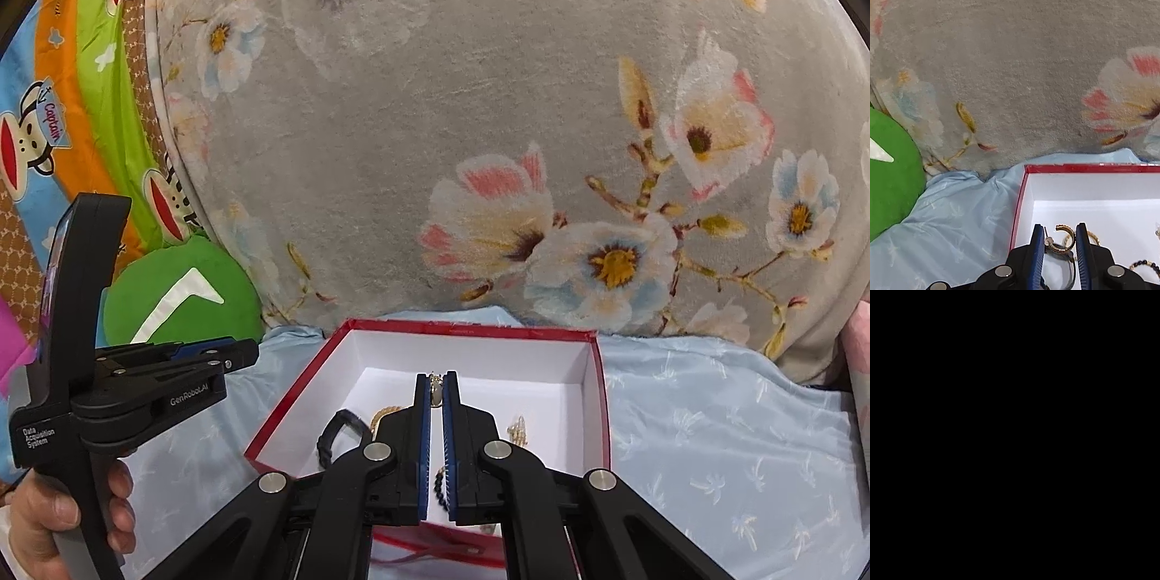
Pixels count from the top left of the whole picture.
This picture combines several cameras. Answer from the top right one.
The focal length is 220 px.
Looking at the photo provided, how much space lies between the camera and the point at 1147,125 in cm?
36.0

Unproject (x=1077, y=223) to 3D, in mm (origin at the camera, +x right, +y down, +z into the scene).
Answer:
(105, 135, 346)

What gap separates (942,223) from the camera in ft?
1.26

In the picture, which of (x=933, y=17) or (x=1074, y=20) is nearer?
(x=1074, y=20)

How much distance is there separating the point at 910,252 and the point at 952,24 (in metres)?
0.40

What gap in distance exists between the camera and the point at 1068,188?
370 mm

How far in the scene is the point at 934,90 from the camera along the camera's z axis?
1.255 feet

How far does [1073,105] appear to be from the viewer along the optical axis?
1.197 ft

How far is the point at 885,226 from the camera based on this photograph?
400mm

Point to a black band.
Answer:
(1064, 283)

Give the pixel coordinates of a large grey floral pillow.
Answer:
(1059, 58)

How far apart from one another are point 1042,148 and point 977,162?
0.15 m

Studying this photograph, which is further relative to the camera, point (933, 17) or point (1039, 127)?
point (1039, 127)

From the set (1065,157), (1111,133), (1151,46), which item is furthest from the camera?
(1065,157)

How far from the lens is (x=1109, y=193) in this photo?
1.182 feet

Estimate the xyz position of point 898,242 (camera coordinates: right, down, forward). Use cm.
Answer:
(-25.0, 18.4, 36.7)

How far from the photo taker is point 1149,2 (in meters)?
0.22

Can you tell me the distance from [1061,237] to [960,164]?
28.9cm

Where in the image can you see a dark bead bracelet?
[1145, 263]

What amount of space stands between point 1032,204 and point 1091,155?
0.14 meters
